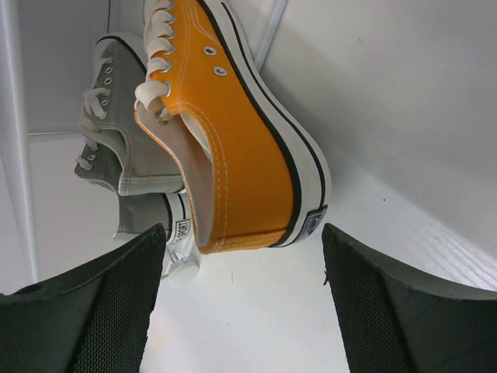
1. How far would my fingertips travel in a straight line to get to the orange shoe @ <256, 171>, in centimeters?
2.9 centimeters.
